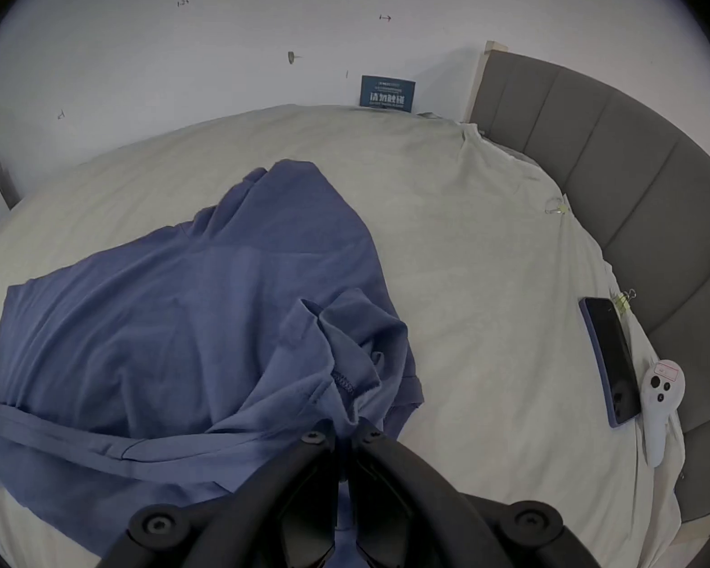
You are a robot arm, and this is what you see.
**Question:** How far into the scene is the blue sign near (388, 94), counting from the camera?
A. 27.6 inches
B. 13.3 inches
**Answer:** A

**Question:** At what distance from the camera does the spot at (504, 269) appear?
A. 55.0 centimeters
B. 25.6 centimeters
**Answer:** B

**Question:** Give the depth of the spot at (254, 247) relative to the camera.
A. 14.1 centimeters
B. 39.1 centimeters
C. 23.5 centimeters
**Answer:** C

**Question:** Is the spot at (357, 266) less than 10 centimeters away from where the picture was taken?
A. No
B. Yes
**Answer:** A

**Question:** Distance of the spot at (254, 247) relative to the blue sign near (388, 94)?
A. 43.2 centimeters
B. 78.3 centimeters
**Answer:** B

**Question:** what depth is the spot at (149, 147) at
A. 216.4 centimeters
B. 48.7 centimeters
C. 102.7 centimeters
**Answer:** B

